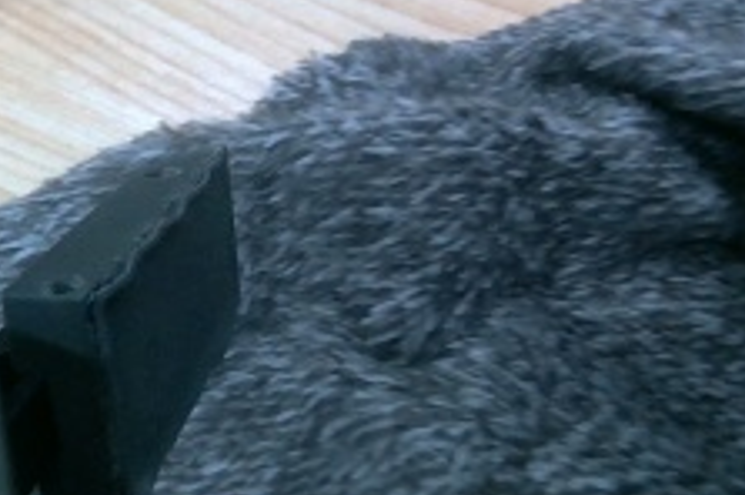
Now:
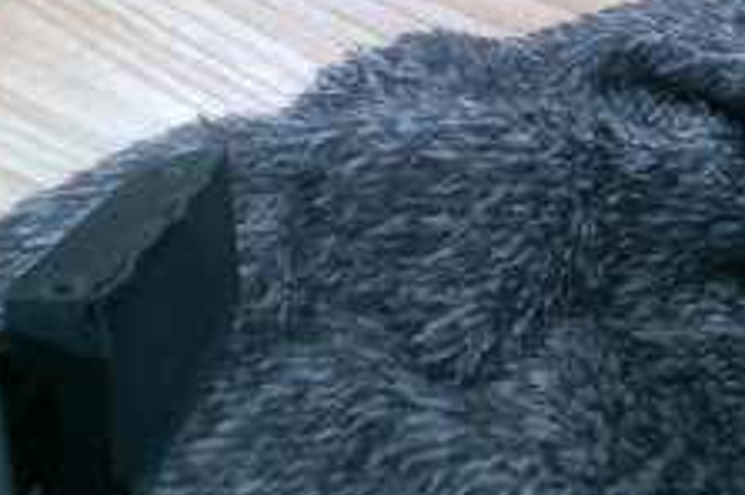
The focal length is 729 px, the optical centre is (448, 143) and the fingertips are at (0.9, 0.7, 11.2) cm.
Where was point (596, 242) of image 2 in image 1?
[533, 227]
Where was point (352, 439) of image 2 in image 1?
[308, 418]
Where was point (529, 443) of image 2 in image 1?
[464, 410]
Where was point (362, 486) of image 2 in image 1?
[317, 460]
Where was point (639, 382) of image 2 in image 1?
[576, 357]
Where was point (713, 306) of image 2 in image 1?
[646, 284]
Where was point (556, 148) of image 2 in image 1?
[489, 141]
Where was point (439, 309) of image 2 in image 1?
[384, 293]
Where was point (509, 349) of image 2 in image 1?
[452, 329]
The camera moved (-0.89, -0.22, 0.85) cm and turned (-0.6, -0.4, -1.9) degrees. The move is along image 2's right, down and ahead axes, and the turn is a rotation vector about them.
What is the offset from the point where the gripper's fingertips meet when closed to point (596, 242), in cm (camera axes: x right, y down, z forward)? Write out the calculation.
Same point in image 1: (533, 227)
Lens distortion: small
With the camera's turn undone = (533, 227) rotated by (0.6, 0.4, 1.9) degrees = (535, 222)
Disparity in x = 535 - 596 = -61 px
Pixels from centre = 535 - 448 = 87 px
Depth = (focal length * move right - pixels from centre * move ahead) / disparity = (729 * (-0.89) - 87 * 0.85) / (-61) = (-648.81 - 73.95) / (-61) = -722.76 / (-61) = 11.8 cm
Right of the camera = (x - centre x) * depth / focal length = (596 - 448) * 11.8 / 729 = 2.4 cm
Down from the camera = (y - centre y) * depth / focal length = (242 - 143) * 11.8 / 729 = 1.6 cm
Offset = (right, down, depth) - fingertips = (2.4, 1.6, 11.8) - (0.9, 0.7, 11.2) = (1.5, 0.9, 0.6) cm
Between the fingers? maybe
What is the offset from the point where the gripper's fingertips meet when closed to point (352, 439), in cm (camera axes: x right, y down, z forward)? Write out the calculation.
Same point in image 1: (308, 418)
Lens distortion: small
With the camera's turn undone = (308, 418) rotated by (0.6, 0.4, 1.9) degrees = (305, 404)
Disparity in x = 305 - 352 = -47 px
Pixels from centre = 305 - 448 = -143 px
Depth = (focal length * move right - pixels from centre * move ahead) / disparity = (729 * (-0.89) - (-143) * 0.85) / (-47) = (-648.81 - (-121.55)) / (-47) = -527.26 / (-47) = 11.2 cm
Right of the camera = (x - centre x) * depth / focal length = (352 - 448) * 11.2 / 729 = -1.5 cm
Down from the camera = (y - centre y) * depth / focal length = (439 - 143) * 11.2 / 729 = 4.5 cm
Offset = (right, down, depth) - fingertips = (-1.5, 4.5, 11.2) - (0.9, 0.7, 11.2) = (-2.4, 3.8, 0.0) cm
Between the fingers? no
